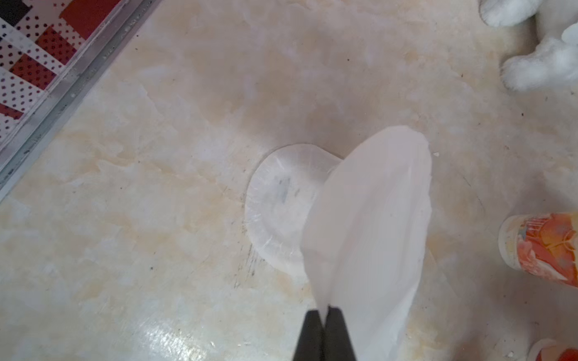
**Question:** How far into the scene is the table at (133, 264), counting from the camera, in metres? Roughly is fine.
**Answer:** 0.26

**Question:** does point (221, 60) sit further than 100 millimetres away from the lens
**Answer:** Yes.

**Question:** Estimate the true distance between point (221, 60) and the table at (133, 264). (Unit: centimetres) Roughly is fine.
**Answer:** 19

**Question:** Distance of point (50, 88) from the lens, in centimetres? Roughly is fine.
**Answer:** 30

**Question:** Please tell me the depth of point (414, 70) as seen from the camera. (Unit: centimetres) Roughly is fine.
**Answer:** 31

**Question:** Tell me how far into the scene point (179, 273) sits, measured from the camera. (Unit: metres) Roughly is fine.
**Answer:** 0.26

